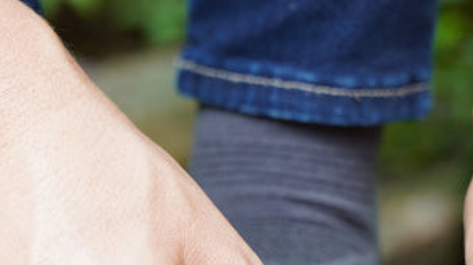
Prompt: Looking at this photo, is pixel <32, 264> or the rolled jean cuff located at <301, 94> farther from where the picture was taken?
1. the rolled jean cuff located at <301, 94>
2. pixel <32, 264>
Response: 1. the rolled jean cuff located at <301, 94>

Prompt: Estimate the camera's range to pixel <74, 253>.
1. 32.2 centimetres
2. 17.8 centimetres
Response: 1. 32.2 centimetres

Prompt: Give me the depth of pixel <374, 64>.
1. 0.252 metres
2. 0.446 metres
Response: 2. 0.446 metres

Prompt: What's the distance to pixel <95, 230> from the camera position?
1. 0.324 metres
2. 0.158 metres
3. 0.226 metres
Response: 1. 0.324 metres

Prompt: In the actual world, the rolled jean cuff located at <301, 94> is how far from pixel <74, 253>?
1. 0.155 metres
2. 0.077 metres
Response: 1. 0.155 metres

